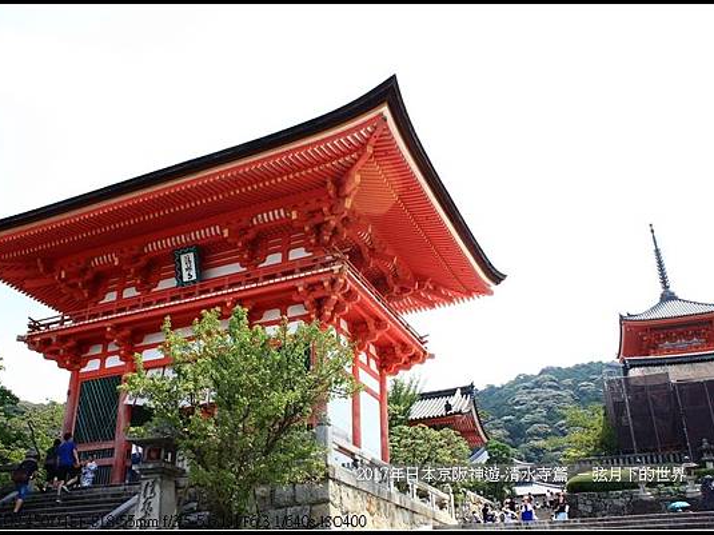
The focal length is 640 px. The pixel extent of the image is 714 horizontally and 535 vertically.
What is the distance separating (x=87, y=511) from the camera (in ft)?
43.2

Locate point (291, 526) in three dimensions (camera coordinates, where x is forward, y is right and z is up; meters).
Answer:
(11.61, -1.18, -4.68)

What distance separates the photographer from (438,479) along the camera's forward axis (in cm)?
1734

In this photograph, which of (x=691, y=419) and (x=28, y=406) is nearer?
(x=691, y=419)

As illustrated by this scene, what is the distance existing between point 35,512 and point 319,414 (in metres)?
6.58

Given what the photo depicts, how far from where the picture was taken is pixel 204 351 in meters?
11.4

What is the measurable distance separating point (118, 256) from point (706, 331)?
128 ft

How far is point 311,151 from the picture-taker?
15.1 metres

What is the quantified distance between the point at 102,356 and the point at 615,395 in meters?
25.4

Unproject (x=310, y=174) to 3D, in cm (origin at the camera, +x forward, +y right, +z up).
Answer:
(1594, -116, 232)

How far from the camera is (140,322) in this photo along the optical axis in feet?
57.4

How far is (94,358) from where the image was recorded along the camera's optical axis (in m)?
18.7

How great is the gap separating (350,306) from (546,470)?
6.15 meters

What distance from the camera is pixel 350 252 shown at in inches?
751

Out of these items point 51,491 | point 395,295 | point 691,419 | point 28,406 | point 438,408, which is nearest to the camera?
point 51,491

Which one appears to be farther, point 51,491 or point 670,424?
point 670,424

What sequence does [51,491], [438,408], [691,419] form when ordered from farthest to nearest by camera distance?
1. [438,408]
2. [691,419]
3. [51,491]

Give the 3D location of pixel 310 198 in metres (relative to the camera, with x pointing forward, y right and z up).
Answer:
(16.61, -1.21, 1.80)

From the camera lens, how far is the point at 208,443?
10557mm

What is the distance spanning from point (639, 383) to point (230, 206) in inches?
976

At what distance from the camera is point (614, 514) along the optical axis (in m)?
18.0

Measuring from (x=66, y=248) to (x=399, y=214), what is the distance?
10.2m

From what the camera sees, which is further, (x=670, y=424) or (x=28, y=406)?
(x=28, y=406)
